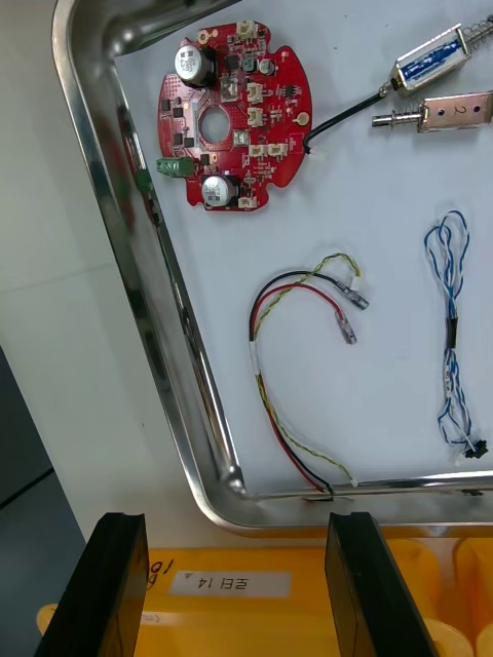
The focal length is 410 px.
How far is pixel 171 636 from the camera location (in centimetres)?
28.5

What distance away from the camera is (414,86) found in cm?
18.7

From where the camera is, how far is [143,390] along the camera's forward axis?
11.89 inches

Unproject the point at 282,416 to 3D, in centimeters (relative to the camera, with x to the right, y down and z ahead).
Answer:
(3.1, 6.1, 27.8)

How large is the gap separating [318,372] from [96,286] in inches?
6.43

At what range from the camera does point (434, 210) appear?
0.216 metres

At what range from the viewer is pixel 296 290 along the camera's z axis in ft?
0.811

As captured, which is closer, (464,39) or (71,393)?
(464,39)

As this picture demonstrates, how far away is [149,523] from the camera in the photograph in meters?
0.345

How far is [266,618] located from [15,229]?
0.311 meters

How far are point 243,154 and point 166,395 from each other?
0.152m

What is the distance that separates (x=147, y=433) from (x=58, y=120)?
22.6cm

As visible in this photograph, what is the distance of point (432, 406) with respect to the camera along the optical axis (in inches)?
9.88

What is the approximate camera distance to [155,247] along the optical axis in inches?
9.83

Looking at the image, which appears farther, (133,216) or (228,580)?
(228,580)

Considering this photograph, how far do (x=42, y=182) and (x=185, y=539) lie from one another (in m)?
0.299

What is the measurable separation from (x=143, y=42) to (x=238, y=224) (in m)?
0.111

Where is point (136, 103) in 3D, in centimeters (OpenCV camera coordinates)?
(-5.9, -13.1, 23.3)

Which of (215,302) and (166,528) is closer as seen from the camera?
(215,302)

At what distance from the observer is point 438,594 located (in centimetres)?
26.8

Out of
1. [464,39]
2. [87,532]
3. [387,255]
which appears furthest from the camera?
[87,532]

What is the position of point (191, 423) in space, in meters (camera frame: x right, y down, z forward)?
(-0.031, 0.064, 0.272)

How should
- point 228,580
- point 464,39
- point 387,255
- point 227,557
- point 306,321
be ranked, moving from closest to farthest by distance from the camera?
point 464,39, point 387,255, point 306,321, point 228,580, point 227,557
